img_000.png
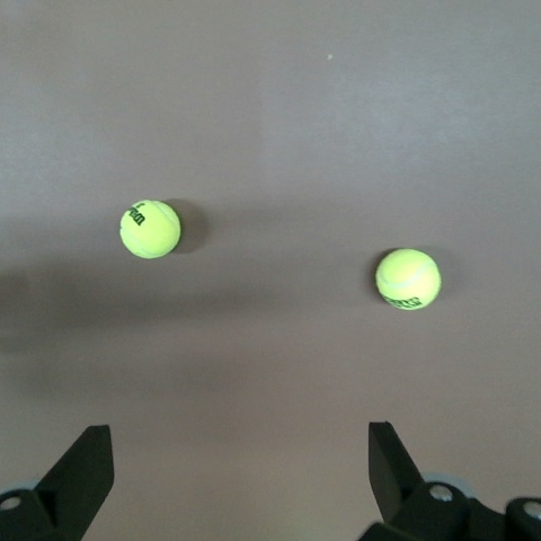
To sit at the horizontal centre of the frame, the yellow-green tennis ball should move left.
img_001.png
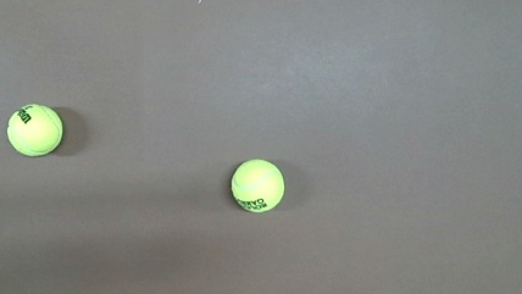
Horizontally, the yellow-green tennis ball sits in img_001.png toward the left.
